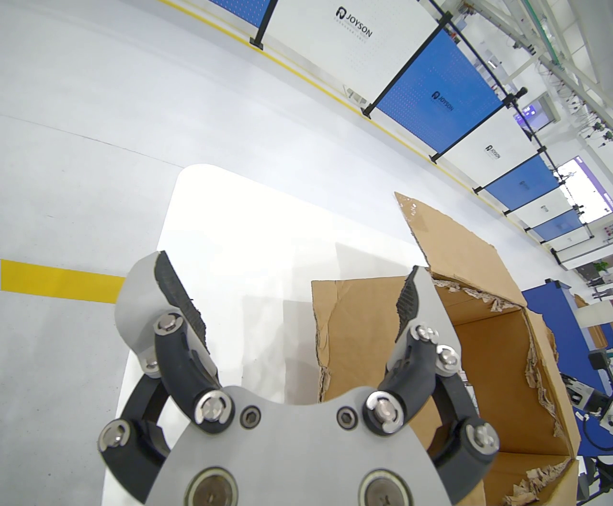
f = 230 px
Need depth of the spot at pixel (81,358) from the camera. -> Around 0.654 metres.
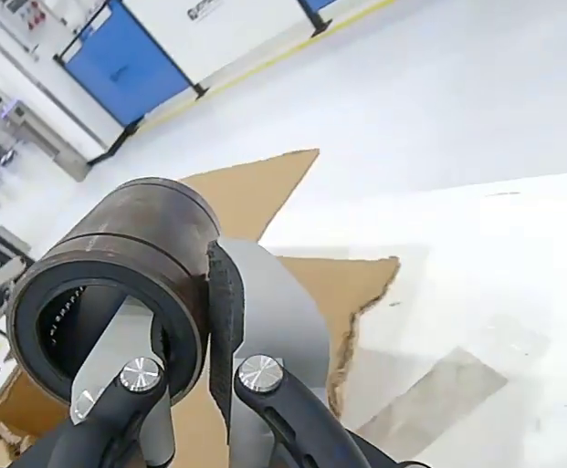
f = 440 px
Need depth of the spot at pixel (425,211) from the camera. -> Around 0.495 metres.
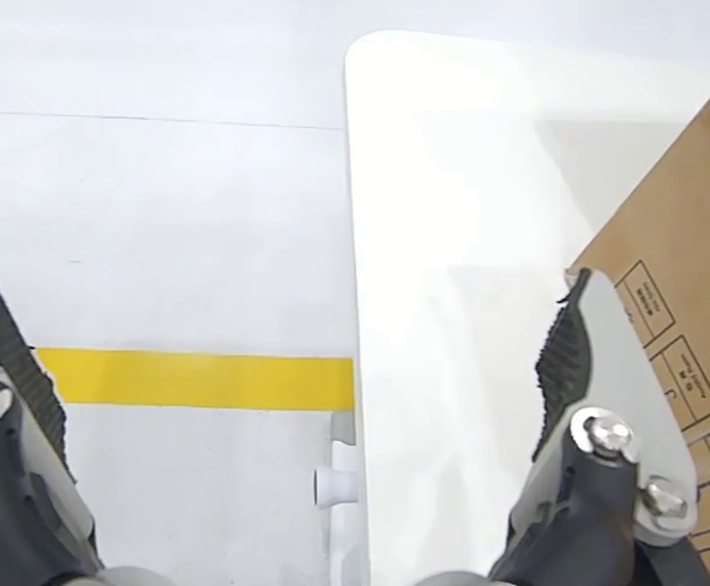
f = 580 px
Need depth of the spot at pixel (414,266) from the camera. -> Around 0.319 metres.
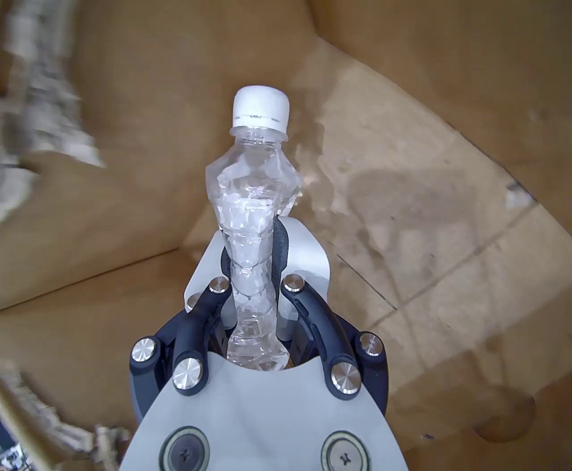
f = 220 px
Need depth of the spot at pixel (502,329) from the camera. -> Around 0.141 metres.
